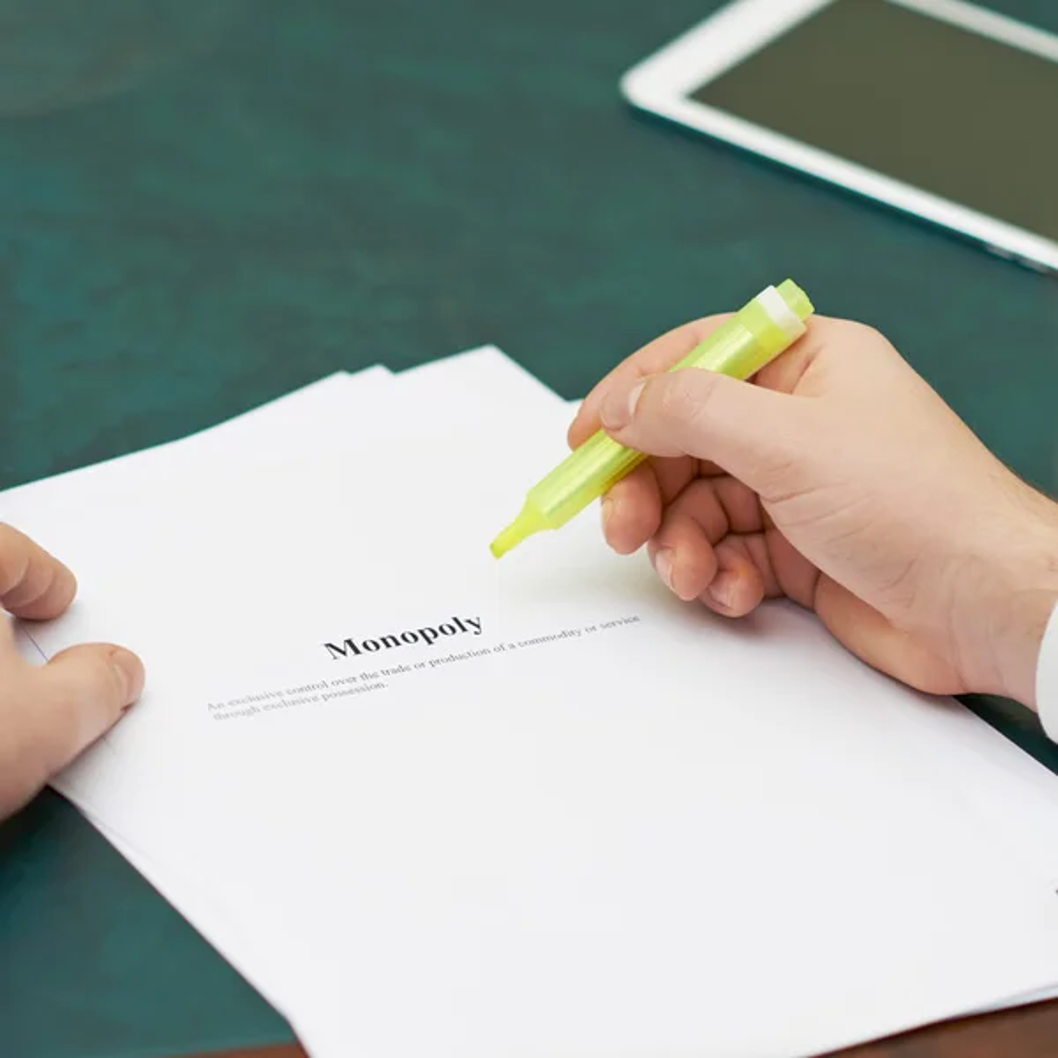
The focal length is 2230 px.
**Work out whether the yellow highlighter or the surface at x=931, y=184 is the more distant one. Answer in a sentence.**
The surface at x=931, y=184 sits farther back.

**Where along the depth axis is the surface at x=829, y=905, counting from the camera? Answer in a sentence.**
I'd estimate 552mm.

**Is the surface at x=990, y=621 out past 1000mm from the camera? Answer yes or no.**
No

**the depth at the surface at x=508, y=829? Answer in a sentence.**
It's 562mm away.

